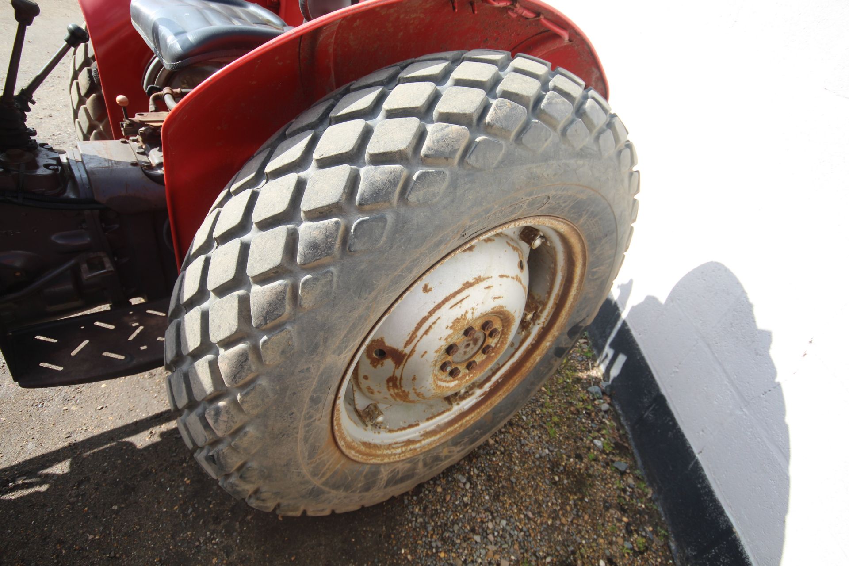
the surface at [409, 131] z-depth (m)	1.07
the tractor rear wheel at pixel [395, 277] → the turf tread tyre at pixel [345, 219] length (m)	0.16
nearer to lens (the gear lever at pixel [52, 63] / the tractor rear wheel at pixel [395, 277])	tractor rear wheel
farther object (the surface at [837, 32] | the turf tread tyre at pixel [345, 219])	surface at [837, 32]
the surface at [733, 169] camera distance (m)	1.68
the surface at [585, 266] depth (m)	1.60
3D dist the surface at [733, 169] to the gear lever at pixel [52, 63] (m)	1.94
